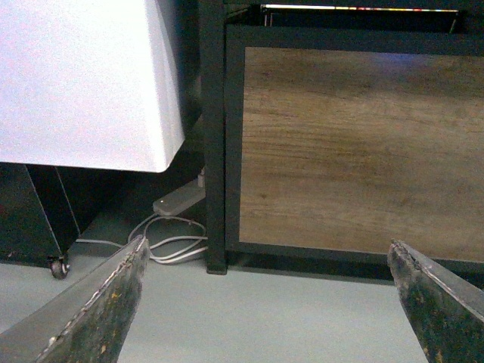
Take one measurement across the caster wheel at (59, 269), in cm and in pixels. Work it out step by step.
Real size ≈ 4.8 cm
Edges: (59, 259), (59, 279)
Size in the image = 279 - 259 = 20 px
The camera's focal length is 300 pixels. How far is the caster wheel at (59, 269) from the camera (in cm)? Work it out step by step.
Depth = focal length × real size / size in the image = 300 × 4.8 / 20 = 72.0 cm
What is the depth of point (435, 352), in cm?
7.9
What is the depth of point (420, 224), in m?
0.58
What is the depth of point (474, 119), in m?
0.47
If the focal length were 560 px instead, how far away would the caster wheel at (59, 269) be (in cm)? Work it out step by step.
Depth = focal length × real size / size in the image = 560 × 4.8 / 20 = 134.4 cm
